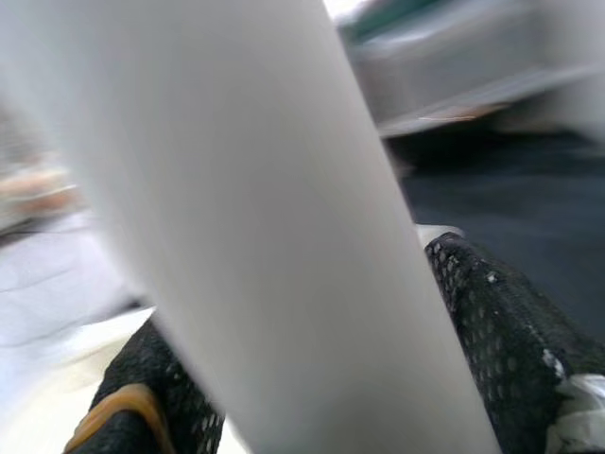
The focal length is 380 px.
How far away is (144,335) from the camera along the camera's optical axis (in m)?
0.065

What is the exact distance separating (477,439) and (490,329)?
18mm

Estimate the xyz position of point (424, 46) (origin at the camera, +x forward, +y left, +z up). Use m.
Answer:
(0.506, -0.157, 0.233)

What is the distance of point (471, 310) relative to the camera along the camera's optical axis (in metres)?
0.071

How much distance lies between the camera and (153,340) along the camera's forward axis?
64mm

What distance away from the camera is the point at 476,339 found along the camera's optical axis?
0.069m

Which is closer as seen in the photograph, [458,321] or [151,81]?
[151,81]

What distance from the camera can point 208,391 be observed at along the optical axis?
0.063 m

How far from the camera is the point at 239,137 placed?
5.3 cm

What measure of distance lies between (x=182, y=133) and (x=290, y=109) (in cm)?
1.6

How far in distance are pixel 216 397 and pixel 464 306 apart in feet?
0.159

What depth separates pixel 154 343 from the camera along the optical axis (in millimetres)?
63

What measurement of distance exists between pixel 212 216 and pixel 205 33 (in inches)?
0.97

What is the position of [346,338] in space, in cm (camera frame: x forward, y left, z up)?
(5.6, -0.6, -1.7)

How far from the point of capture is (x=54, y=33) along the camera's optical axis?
0.050 m

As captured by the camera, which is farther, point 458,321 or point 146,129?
point 458,321

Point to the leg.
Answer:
(283, 236)
